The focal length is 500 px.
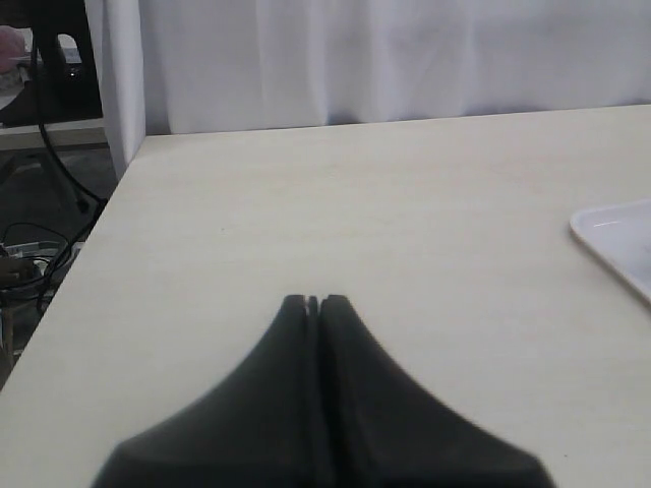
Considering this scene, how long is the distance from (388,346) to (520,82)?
48.1 cm

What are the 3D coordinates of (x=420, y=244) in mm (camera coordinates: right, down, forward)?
(87, 21, 448)

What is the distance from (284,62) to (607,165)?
394mm

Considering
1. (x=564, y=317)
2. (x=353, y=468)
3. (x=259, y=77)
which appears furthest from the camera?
(x=259, y=77)

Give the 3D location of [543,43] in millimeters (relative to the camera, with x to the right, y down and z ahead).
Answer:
(284, -230, 653)

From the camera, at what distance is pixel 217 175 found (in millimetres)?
574

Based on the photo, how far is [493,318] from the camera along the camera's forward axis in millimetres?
368

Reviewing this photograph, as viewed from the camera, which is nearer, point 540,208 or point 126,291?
point 126,291

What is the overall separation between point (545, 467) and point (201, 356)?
223 mm

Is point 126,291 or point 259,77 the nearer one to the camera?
point 126,291

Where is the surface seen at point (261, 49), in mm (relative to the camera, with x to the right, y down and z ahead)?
(-76, -213, 622)

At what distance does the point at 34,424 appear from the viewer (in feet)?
1.024

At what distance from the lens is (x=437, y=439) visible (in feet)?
0.199

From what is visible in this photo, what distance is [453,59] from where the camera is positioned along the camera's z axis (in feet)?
2.140

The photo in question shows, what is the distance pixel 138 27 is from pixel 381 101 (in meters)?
0.311

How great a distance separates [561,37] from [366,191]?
352 mm

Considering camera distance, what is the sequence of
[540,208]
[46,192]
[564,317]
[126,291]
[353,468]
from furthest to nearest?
1. [46,192]
2. [540,208]
3. [126,291]
4. [564,317]
5. [353,468]

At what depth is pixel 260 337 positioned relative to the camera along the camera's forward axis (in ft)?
1.192

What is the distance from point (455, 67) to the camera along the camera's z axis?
65.7cm

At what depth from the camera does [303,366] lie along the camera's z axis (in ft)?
0.271

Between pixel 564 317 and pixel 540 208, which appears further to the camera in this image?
pixel 540 208

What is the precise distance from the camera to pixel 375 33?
0.618m

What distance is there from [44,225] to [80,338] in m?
0.705
